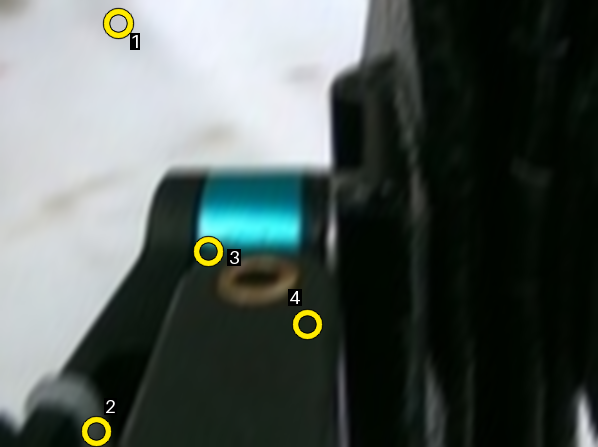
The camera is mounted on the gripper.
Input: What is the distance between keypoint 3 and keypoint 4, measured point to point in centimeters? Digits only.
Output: 2.2
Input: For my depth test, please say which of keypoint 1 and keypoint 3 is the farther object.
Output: keypoint 1
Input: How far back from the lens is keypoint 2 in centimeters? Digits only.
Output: 7.3
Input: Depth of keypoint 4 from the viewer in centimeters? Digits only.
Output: 7.1
